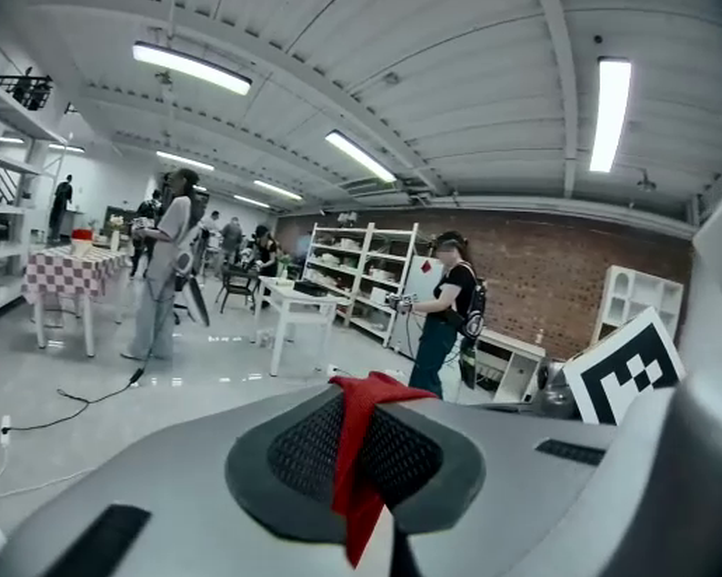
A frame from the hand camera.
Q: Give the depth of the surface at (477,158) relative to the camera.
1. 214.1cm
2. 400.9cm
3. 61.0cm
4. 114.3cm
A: 1.
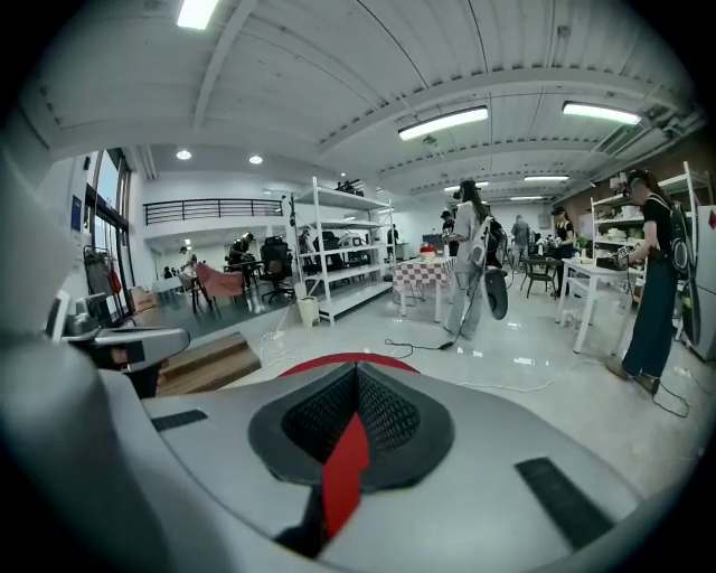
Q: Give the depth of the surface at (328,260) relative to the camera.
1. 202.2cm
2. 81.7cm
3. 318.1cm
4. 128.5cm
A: 3.
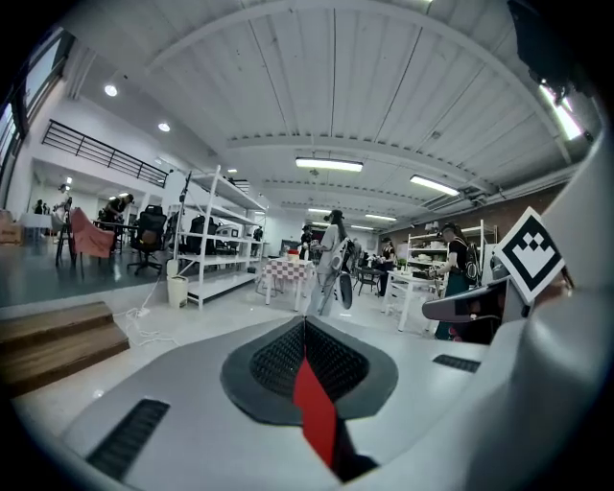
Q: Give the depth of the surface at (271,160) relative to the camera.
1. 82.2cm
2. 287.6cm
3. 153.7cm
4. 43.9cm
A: 2.
